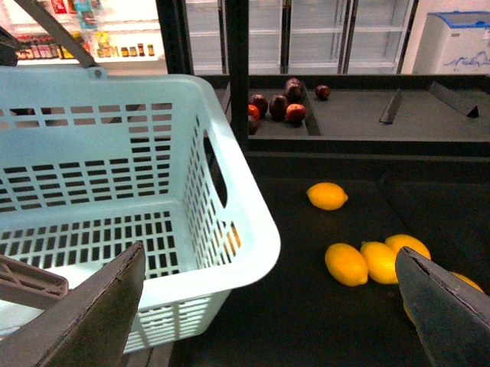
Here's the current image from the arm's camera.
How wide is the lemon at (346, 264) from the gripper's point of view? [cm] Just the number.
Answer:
8.1
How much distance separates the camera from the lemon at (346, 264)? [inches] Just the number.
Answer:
20.1
